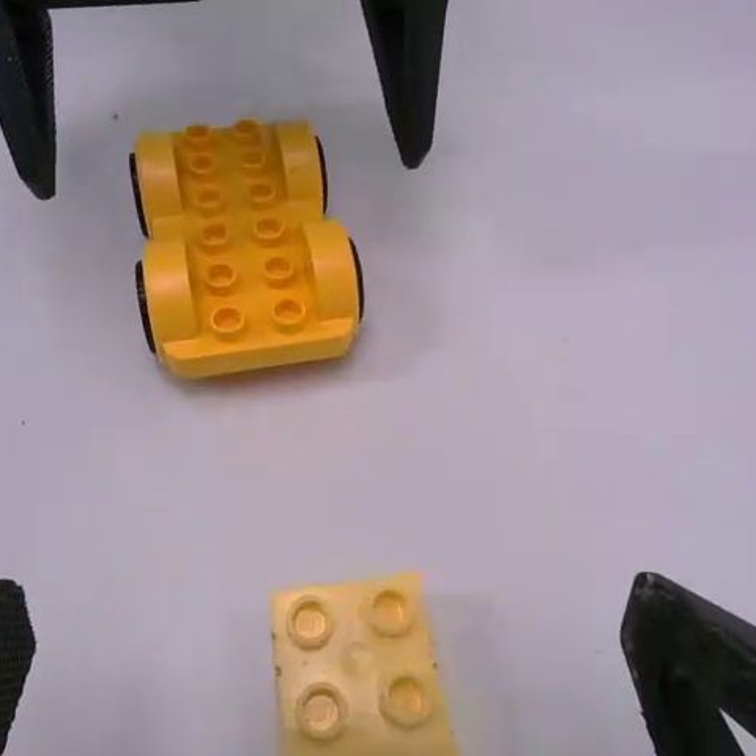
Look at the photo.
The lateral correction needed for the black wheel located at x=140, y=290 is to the left.
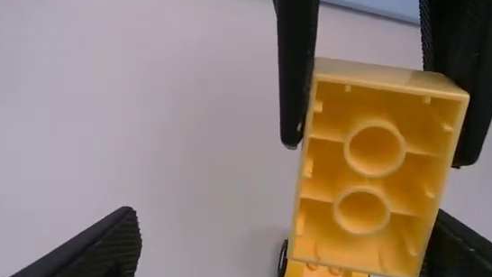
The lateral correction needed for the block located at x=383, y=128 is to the right.
